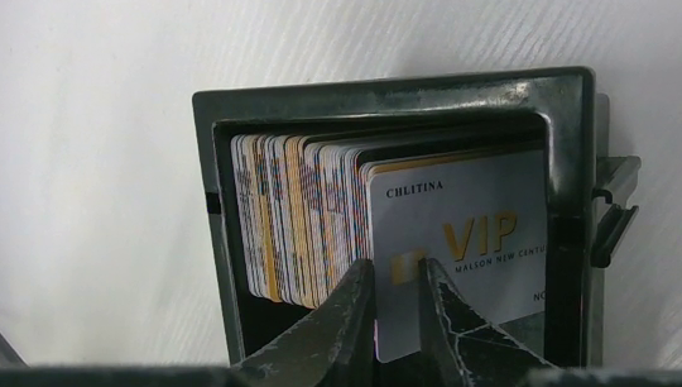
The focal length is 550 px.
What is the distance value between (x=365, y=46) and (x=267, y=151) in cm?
8.4

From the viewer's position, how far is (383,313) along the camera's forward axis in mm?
141

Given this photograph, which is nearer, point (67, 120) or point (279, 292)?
point (279, 292)

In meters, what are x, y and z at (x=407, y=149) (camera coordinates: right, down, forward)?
(0.018, -0.011, 0.144)

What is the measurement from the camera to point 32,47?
0.37 m

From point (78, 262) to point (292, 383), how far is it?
37.1 cm

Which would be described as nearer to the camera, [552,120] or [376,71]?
[552,120]

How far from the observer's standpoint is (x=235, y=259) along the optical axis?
18.3 centimetres

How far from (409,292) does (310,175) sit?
0.139 ft

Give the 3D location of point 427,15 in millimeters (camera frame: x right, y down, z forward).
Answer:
(33, -68, 208)

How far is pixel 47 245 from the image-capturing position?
0.42m

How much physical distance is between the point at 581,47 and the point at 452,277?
0.09m

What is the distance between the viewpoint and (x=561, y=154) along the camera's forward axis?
0.12 metres

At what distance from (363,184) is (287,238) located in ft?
0.13

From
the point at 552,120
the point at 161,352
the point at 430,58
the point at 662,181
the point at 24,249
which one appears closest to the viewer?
the point at 552,120

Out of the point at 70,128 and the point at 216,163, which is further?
the point at 70,128

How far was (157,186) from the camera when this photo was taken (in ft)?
1.07

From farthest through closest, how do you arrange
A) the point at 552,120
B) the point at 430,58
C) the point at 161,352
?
the point at 161,352, the point at 430,58, the point at 552,120

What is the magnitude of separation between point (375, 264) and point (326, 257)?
2.2cm

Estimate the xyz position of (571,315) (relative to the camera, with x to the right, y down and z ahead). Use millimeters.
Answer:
(58, 31, 131)

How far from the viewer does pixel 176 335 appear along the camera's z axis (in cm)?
35.0

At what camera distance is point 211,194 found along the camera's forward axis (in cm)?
18.2

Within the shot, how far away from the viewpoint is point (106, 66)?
33.0 cm
